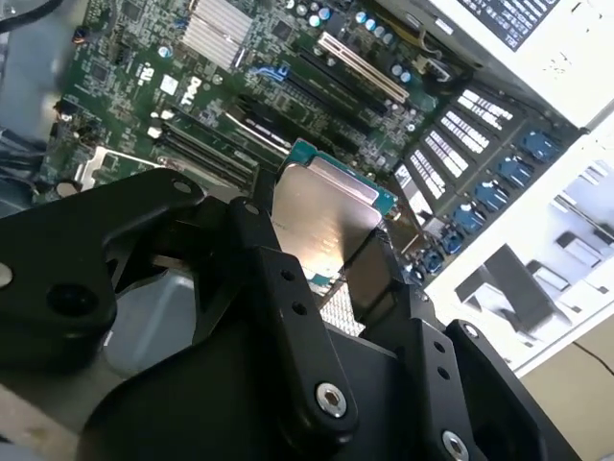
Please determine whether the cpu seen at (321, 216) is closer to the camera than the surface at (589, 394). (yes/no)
Yes
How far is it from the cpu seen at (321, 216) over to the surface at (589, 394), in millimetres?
2482 millimetres
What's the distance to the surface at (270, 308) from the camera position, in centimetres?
7.5 centimetres
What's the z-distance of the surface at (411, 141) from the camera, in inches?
13.8 inches
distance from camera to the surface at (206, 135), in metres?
0.346 metres
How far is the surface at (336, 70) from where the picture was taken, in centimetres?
31.7 centimetres
